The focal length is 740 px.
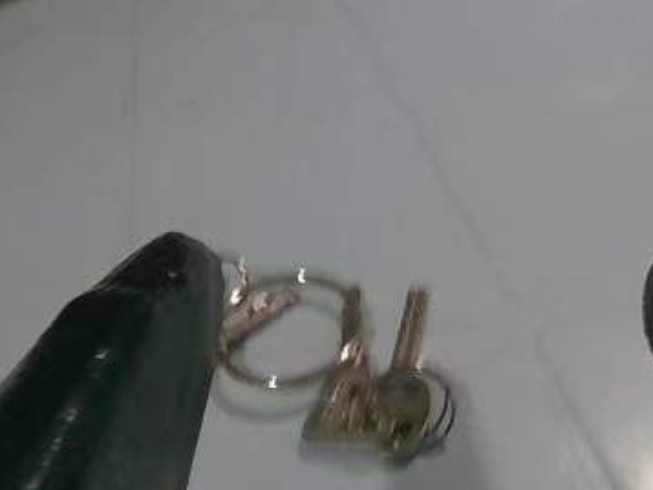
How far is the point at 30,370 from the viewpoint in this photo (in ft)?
0.23

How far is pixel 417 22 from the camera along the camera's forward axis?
36.5 cm

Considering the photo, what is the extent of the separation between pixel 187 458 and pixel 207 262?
26mm

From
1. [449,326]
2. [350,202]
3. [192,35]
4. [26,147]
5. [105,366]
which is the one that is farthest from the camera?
[192,35]

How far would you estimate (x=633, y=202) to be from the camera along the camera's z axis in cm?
23.6

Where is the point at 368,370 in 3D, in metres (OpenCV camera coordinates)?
(0.011, 0.032, 0.195)

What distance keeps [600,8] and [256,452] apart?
0.924ft

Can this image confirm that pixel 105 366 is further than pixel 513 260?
No

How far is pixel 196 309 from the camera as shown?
0.09 metres

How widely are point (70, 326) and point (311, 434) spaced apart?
0.12 metres

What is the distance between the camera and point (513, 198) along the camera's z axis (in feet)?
0.81

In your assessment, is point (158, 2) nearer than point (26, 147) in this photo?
No

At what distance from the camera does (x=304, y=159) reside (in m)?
0.28

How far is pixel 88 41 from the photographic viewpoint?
400mm

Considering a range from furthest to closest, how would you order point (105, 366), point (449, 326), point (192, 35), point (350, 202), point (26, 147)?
point (192, 35), point (26, 147), point (350, 202), point (449, 326), point (105, 366)

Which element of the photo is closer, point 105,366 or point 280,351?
point 105,366

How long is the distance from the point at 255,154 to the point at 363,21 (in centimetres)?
12.4

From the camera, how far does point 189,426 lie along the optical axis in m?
0.09

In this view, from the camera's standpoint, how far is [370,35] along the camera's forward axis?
1.182 ft

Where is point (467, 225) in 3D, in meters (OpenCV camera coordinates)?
(0.045, -0.006, 0.238)

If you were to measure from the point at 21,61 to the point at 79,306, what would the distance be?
354 millimetres

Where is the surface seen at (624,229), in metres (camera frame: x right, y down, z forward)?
(0.093, -0.005, 0.226)

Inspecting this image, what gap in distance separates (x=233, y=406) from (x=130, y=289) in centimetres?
12.0
